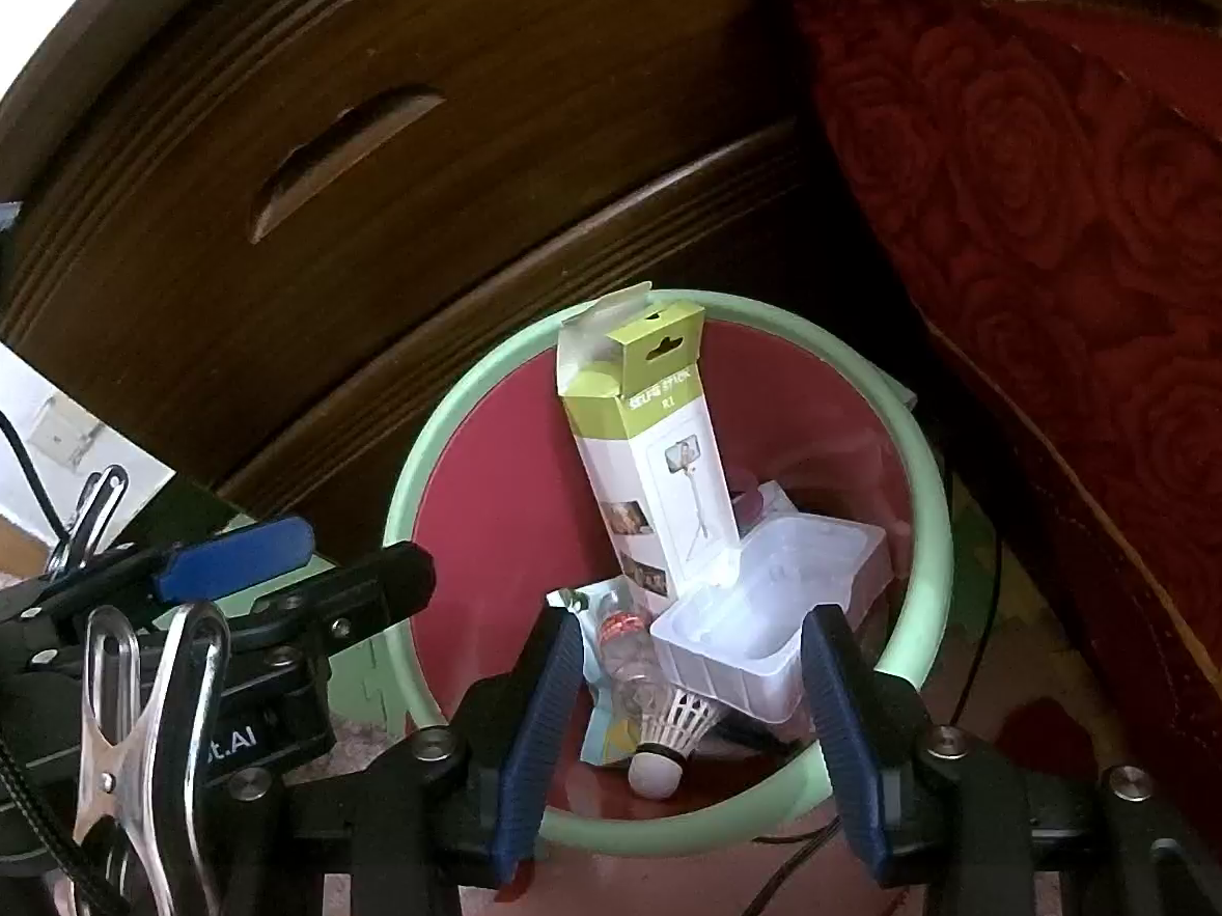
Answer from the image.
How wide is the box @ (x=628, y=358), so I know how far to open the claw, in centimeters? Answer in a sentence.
I'd put it at 6.1 cm.
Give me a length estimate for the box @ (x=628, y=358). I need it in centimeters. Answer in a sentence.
My estimate is 14.9 cm.
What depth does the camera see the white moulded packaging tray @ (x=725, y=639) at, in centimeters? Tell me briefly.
Maybe 28.6 cm.
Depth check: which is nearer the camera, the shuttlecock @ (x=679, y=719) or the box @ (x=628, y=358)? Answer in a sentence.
I'd say the box.
